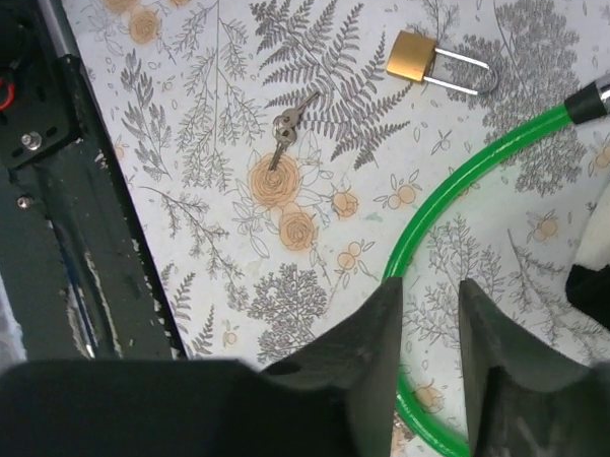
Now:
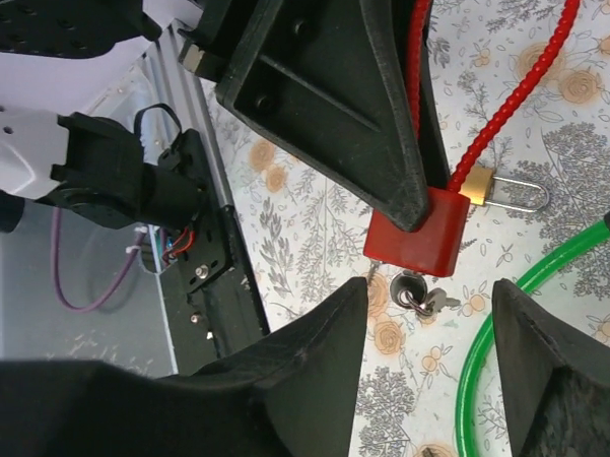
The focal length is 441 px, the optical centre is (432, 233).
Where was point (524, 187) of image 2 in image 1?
[469, 66]
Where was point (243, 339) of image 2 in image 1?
[99, 232]
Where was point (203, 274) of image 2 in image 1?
[33, 144]
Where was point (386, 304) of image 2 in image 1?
[295, 192]
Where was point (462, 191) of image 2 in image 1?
[396, 63]
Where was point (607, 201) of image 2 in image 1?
[559, 91]
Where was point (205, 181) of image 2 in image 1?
[30, 15]
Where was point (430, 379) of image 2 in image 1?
[347, 278]
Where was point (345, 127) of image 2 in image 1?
moved
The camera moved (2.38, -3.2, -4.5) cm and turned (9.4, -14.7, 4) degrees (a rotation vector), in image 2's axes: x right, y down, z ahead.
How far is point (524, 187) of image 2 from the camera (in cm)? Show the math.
Same point in image 1: (469, 66)
Lens distortion: small
Corrected for the turn = (469, 66) rotated by (-9.4, 14.7, -4) degrees = (574, 132)
Parallax in y = 132 - 187 = -55 px
Pixels from centre = 132 - 233 = -101 px
Depth = (focal length * move down - pixels from centre * move ahead) / parallax = (441 * (-3.2) - (-101) * (-4.5)) / (-55) = (-1411.2 - 454.5) / (-55) = -1865.7 / (-55) = 33.9 cm
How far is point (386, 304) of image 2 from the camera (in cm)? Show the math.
Same point in image 1: (295, 192)
Lens distortion: small
Corrected for the turn = (295, 192) rotated by (-9.4, 14.7, -4) degrees = (413, 270)
Parallax in y = 270 - 304 = -34 px
Pixels from centre = 270 - 233 = 37 px
Depth = (focal length * move down - pixels from centre * move ahead) / parallax = (441 * (-3.2) - 37 * (-4.5)) / (-34) = (-1411.2 - (-166.5)) / (-34) = -1244.7 / (-34) = 36.6 cm
